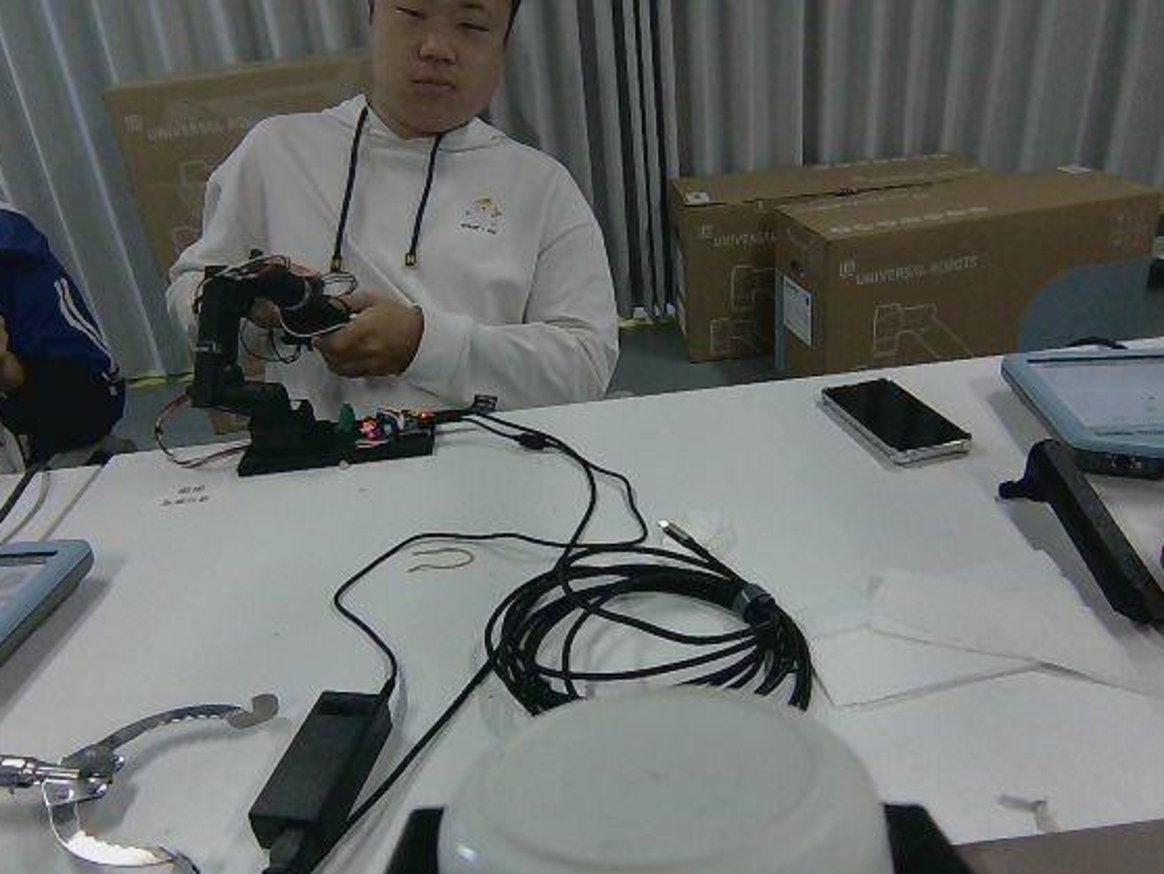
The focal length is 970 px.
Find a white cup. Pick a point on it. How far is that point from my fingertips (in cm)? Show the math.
Where the fingertips would meet: at (665, 852), depth ~ 16.0 cm
White cup: at (669, 845), depth ~ 11.1 cm
Forward = object depth - fingertip depth = 11.1 - 16.0 = -4.9 cm
Right of the fingertips ~ -0.3 cm
Down from the fingertips ~ -1.9 cm
Total distance = sqrt(forward**2 + right**2 + down**2) = sqrt((-4.9)**2 + (-0.3)**2 + (-1.9)**2) = 5.3 cm
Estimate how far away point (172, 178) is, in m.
2.53
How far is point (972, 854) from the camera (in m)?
0.43
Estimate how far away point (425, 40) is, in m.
1.17
